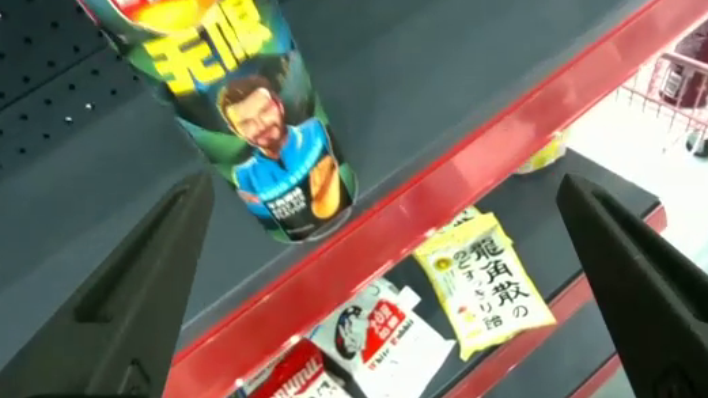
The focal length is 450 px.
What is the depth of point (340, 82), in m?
0.347
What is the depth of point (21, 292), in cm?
31.8
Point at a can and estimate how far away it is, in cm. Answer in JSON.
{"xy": [185, 14], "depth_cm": 15.9}
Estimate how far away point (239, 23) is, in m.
0.171
